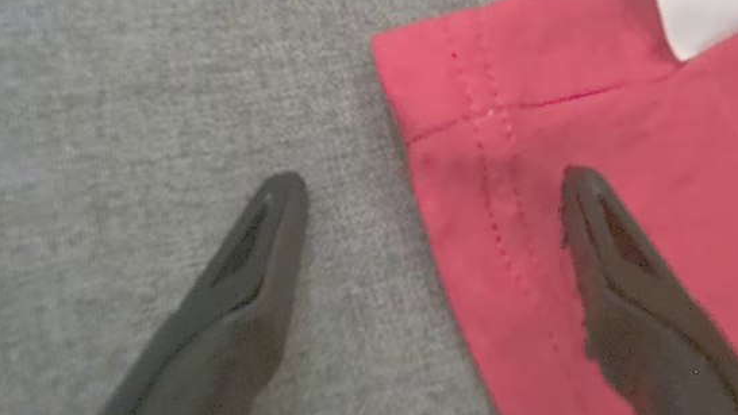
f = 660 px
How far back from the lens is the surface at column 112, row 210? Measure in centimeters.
10 cm
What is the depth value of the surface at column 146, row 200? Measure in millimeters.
98 mm
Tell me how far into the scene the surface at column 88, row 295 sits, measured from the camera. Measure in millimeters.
94 mm
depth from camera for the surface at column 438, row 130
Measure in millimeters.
104 mm
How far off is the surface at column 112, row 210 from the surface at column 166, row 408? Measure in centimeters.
3 cm
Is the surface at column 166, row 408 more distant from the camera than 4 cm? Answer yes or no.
yes
